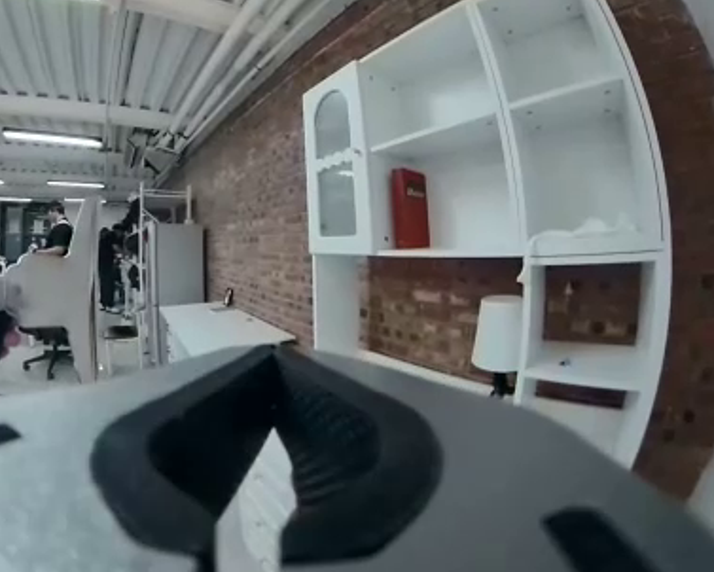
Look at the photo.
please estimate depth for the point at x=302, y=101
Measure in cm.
142.2 cm

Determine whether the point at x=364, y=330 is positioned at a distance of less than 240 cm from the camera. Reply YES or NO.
YES

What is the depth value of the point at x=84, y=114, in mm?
1662 mm

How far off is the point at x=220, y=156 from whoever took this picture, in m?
2.261 m

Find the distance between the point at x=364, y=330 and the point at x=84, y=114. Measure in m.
3.243 m

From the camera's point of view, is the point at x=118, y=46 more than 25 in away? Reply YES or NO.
YES

